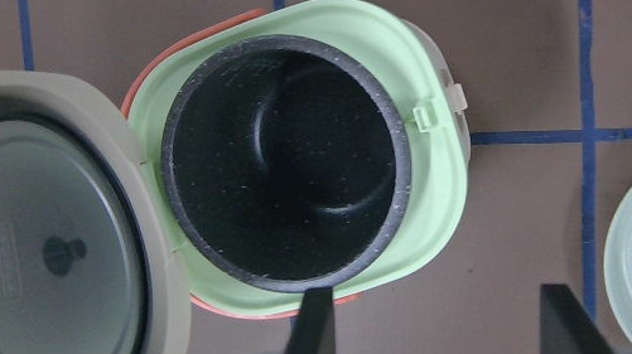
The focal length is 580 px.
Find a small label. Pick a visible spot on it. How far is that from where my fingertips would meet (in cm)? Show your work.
Where the fingertips would meet: pixel (436, 319), depth ≈ 16.0 cm
Small label: pixel (4, 286), depth ≈ 32.4 cm
Ahead = object depth - fingertip depth = 32.4 - 16.0 = 16.4 cm
Right of the fingertips ≈ -23.0 cm
Down from the fingertips ≈ 4.4 cm
Distance = sqrt(ahead^2 + right^2 + down^2) = sqrt(16.4^2 + (-23.0)^2 + 4.4^2) = 28.6 cm
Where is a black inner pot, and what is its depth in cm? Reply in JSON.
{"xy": [286, 173], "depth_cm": 43.0}
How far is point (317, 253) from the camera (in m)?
0.36
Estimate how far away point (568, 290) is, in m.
0.15
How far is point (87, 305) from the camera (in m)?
0.31
